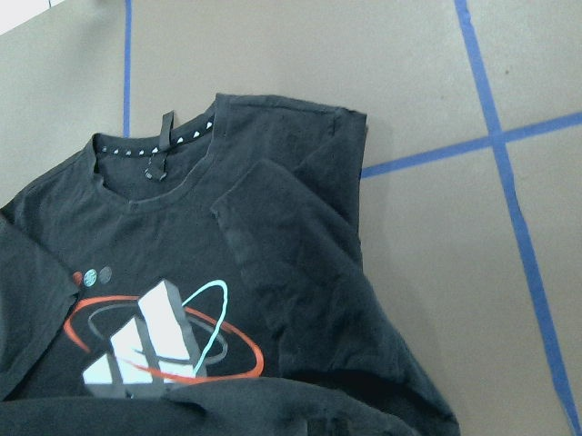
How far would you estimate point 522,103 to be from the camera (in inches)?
13.73

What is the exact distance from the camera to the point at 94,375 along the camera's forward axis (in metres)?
0.439

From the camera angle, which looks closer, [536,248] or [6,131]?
[536,248]

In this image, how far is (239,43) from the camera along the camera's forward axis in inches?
19.16

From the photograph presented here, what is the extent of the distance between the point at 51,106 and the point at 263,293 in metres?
0.431

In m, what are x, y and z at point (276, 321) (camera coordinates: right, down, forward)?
(-0.014, 0.094, 0.380)

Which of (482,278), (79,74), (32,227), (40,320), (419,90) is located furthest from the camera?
(79,74)

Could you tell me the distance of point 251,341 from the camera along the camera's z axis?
0.384 meters

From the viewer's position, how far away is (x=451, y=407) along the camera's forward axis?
1.022ft

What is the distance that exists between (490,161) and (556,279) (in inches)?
4.11

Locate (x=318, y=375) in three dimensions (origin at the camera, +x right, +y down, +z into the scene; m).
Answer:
(0.022, 0.133, 0.352)

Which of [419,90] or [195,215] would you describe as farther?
[195,215]

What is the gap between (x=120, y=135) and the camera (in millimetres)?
522

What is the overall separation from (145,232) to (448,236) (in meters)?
0.310

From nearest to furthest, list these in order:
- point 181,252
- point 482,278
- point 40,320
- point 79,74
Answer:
point 482,278
point 181,252
point 40,320
point 79,74

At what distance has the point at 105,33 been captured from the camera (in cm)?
58.4

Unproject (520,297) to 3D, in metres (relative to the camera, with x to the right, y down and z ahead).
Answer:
(0.170, 0.060, 0.313)

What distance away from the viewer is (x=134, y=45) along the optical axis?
1.818 feet

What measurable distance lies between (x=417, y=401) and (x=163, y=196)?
1.055ft

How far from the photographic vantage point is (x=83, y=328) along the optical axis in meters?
0.460

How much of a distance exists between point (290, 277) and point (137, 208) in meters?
0.204

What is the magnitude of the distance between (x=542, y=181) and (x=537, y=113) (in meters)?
0.059

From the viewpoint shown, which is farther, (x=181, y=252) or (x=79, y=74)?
(x=79, y=74)
